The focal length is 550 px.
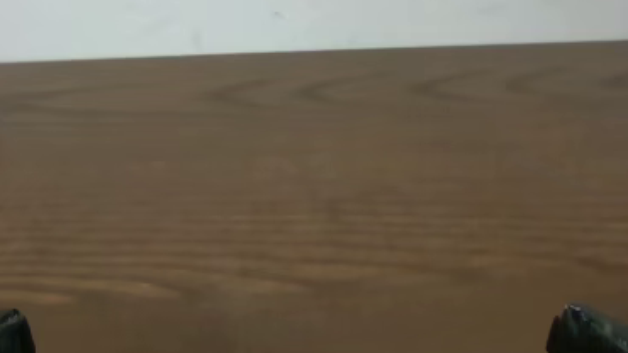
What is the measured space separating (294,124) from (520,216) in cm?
20.2

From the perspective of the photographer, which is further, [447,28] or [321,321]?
[447,28]

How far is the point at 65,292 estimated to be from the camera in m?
0.327

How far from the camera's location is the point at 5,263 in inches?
13.62

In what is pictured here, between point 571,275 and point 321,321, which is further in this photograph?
point 571,275

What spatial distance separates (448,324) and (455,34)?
407 millimetres

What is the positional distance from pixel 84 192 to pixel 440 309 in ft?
0.871

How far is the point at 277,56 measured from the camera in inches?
23.90

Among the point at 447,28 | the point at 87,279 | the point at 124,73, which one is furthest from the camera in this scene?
the point at 447,28

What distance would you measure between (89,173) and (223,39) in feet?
0.812

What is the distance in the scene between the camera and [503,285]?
1.101 ft

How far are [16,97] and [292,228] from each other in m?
0.342

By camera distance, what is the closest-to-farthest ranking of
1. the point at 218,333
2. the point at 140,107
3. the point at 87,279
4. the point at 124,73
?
the point at 218,333
the point at 87,279
the point at 140,107
the point at 124,73

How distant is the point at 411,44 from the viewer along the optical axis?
2.069 feet

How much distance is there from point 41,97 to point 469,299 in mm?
441

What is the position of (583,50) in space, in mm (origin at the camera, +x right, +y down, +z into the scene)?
(303, -143, 623)

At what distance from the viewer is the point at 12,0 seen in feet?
1.847

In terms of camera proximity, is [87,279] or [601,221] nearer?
[87,279]

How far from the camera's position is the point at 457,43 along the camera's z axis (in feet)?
2.079

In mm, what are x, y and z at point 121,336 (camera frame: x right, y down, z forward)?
(-106, 87, 303)

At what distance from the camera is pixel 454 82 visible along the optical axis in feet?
1.819

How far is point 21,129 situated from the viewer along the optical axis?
1.575 feet

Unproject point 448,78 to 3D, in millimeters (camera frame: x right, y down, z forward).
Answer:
(137, -100, 562)
